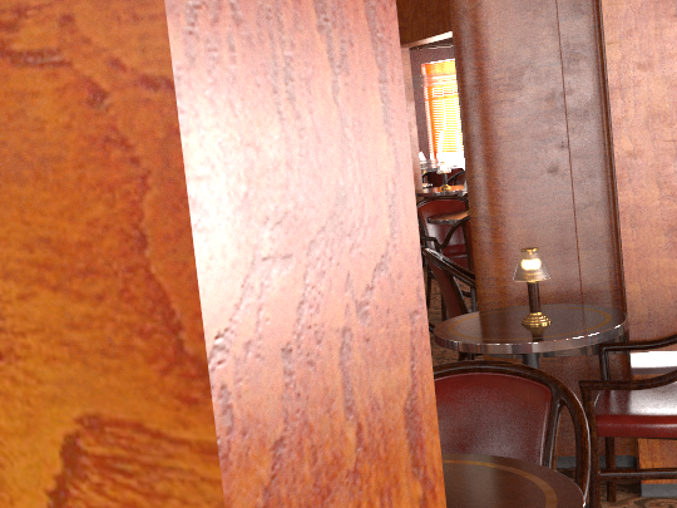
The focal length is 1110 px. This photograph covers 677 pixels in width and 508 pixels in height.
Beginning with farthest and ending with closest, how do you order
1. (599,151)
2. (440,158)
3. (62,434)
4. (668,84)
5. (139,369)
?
(440,158)
(599,151)
(668,84)
(62,434)
(139,369)

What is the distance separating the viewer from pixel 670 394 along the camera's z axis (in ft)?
12.3

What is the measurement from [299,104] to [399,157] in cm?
17

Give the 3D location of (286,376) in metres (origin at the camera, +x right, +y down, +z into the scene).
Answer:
(-0.04, 0.10, 0.87)

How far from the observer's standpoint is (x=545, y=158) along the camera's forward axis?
432 centimetres

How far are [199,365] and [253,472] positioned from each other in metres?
0.10

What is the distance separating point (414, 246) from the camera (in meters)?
1.06

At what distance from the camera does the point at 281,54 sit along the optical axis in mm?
873

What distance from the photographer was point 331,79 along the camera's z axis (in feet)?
3.07

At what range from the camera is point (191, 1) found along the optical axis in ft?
2.55

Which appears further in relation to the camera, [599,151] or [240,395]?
[599,151]

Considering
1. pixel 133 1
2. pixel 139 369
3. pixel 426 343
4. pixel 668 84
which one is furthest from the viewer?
pixel 668 84

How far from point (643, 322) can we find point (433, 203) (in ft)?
14.3

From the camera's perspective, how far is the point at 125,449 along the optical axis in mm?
841

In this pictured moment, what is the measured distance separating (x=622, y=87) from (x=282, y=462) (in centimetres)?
329

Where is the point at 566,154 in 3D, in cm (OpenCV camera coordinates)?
(87, -38, 430)

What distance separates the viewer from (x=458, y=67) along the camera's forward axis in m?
4.45

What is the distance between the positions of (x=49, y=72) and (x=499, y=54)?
3.63 metres

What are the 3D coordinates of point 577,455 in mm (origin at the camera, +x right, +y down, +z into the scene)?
(548, 464, 2594)

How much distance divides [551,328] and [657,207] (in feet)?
2.11

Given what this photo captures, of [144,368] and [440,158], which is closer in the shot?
[144,368]

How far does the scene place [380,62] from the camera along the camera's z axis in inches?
39.7
